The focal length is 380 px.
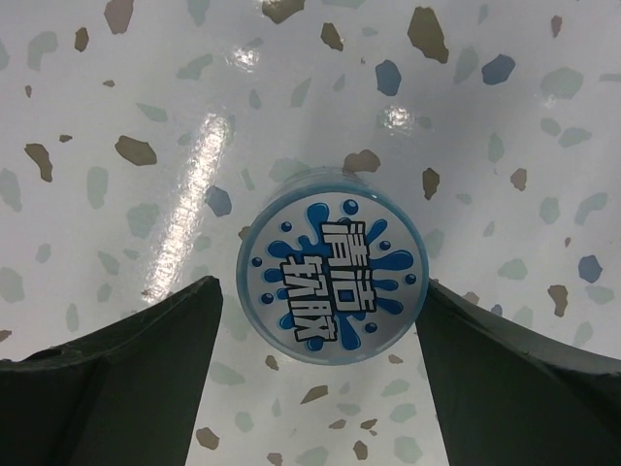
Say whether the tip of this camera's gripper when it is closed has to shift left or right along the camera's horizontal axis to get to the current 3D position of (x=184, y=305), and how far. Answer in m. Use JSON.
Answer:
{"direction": "left", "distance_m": 0.038}

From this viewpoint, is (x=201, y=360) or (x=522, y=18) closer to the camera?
(x=201, y=360)

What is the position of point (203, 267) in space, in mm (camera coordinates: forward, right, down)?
(198, -60, 15)

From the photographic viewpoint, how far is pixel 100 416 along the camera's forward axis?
0.224 feet

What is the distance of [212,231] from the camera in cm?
19.3

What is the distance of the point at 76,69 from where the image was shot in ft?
0.57

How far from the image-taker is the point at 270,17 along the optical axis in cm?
17.1

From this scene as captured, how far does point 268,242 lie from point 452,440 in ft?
0.26

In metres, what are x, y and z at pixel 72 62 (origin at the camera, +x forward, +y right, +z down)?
(0.174, -0.114, -0.081)

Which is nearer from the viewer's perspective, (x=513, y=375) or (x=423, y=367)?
(x=513, y=375)

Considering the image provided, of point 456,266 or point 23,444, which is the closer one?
point 23,444

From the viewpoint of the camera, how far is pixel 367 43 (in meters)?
0.17

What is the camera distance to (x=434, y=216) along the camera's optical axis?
193 mm

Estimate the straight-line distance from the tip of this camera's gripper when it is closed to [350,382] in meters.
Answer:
0.09

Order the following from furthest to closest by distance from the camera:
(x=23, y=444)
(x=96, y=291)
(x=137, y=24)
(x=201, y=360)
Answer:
(x=96, y=291)
(x=137, y=24)
(x=201, y=360)
(x=23, y=444)

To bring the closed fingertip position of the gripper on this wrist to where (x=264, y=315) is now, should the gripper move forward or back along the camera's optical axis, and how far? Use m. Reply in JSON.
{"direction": "back", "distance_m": 0.020}

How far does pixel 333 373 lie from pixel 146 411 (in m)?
0.14

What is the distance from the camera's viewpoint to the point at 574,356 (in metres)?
0.07

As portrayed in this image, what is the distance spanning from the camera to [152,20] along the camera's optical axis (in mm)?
170

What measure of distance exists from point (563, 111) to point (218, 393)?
0.23 meters

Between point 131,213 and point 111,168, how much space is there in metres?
0.02

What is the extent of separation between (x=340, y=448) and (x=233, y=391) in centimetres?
7.2

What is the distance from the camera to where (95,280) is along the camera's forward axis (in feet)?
0.65

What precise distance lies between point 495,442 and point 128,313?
0.19 metres

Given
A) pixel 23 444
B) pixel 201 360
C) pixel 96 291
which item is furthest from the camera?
pixel 96 291

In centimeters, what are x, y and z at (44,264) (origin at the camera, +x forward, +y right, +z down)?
(19.7, -14.3, 1.3)

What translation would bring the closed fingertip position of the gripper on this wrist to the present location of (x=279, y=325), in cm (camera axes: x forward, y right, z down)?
(-2.0, -1.2, 1.2)
